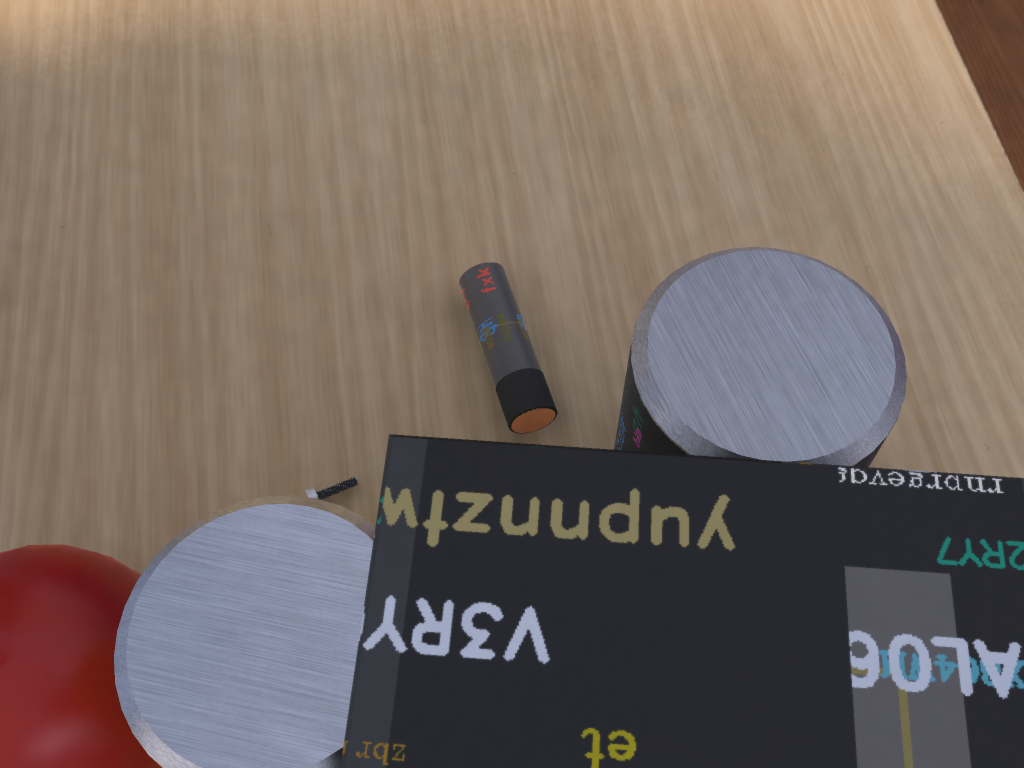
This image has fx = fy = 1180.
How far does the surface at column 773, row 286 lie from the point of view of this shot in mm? It's about 325 mm away.
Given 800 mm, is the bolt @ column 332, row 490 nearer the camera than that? yes
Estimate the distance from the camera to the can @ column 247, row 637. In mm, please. Approximately 277 mm.
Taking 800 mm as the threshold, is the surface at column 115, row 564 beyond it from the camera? no
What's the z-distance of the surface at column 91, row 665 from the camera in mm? Its depth is about 313 mm.
